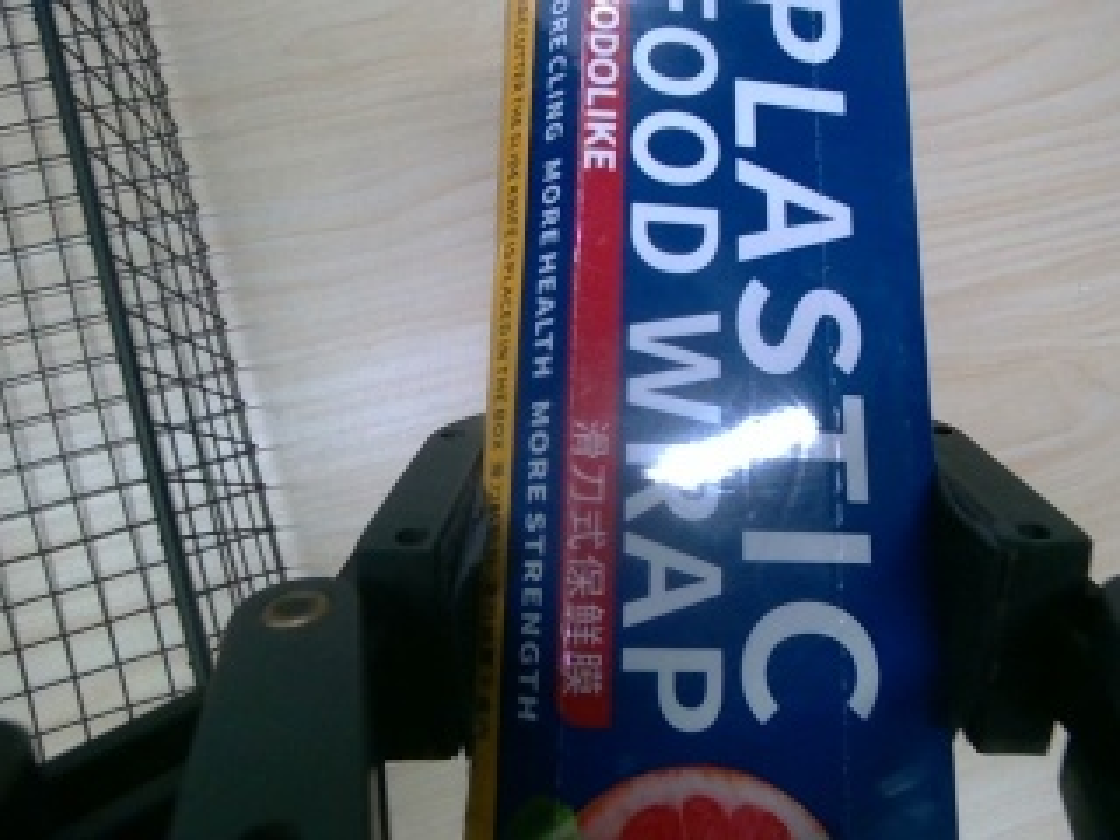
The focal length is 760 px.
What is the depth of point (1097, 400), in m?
0.274
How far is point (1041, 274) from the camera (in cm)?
27.6
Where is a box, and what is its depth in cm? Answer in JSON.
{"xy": [712, 663], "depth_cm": 8.0}
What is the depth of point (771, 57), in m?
0.099
